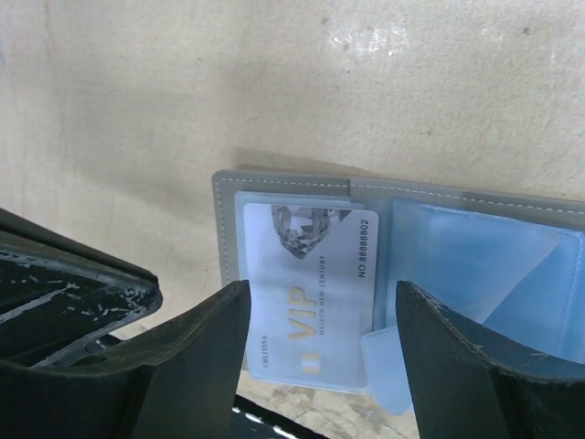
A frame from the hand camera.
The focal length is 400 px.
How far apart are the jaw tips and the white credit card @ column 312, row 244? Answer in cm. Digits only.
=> 2.2
